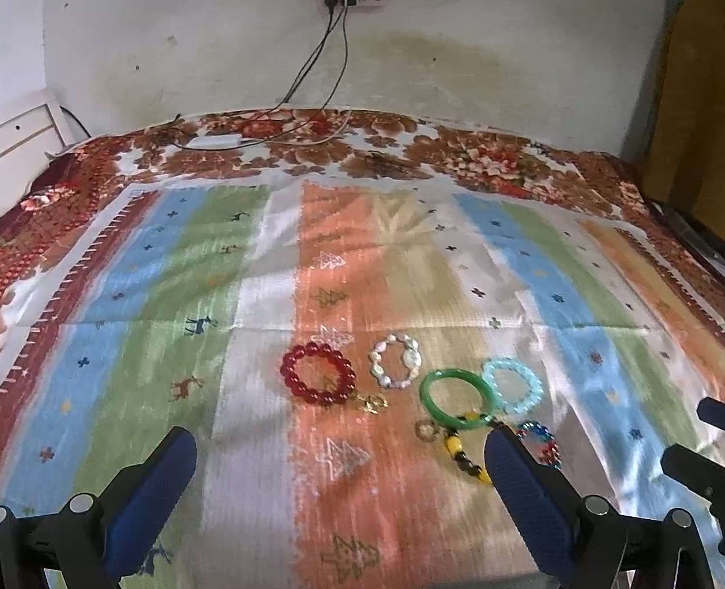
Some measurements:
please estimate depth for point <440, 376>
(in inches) Point <440, 376> has a depth from the camera of 13.3 in.
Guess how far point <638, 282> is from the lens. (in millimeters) The distance between the lens and point <638, 282> is 583 mm.
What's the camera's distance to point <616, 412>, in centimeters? Point <616, 412> is at a depth of 31.9 cm.
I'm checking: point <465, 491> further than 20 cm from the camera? Yes
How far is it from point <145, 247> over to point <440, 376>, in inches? The estimated distance from point <440, 376> to point <145, 247> is 17.9 in.
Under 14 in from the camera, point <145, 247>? No
